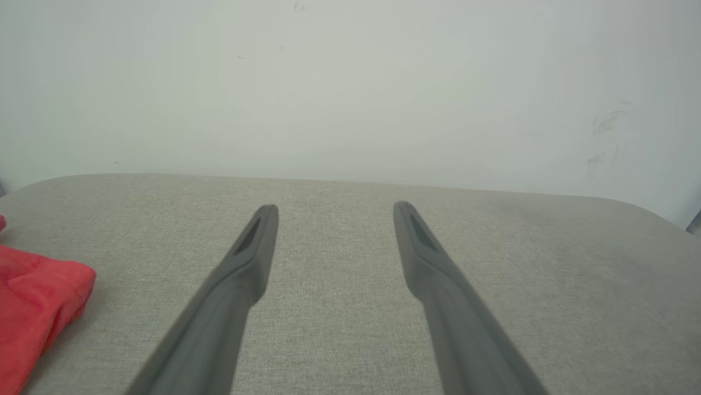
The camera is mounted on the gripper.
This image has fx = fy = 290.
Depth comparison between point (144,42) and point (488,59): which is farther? Point (488,59), it's more distant.
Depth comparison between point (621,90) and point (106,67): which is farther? Point (621,90), it's more distant.
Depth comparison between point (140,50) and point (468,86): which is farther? Point (468,86), it's more distant.
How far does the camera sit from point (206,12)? Roughly 0.483 metres.
